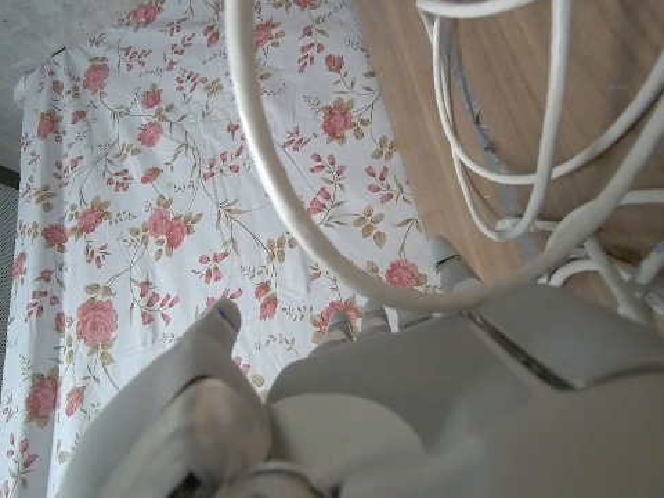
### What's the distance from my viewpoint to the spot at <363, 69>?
59.9 cm.

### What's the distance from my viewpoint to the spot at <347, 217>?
52.7 cm.

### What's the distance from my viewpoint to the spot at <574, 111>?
15.6 cm.

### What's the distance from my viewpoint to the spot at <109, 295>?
53.6 cm.

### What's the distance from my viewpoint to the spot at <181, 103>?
65.9 cm.

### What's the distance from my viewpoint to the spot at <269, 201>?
55.7 cm.

